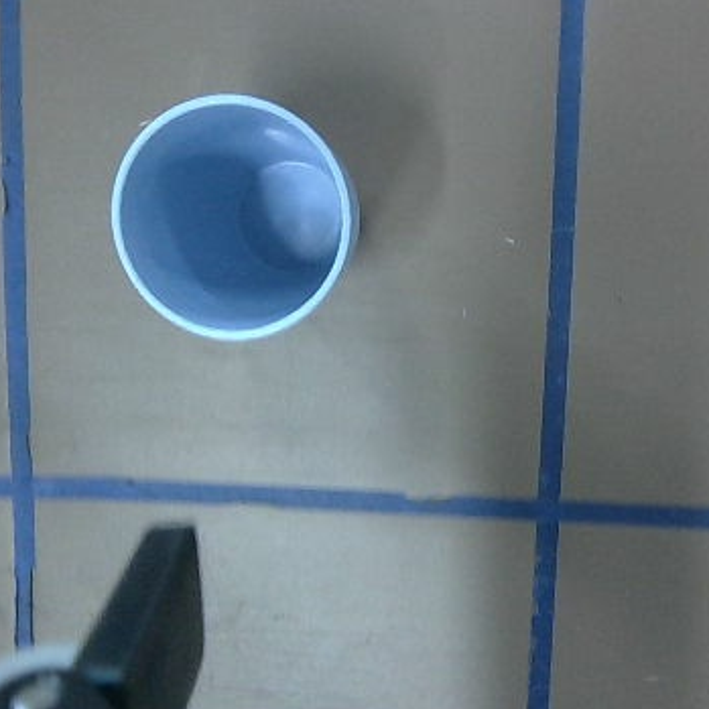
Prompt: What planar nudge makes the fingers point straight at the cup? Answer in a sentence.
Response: You point straight at the cup after moving 4 inches to the left and 1 inch up.

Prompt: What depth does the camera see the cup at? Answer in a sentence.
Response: Measured from the camera, the cup is 16 inches away.

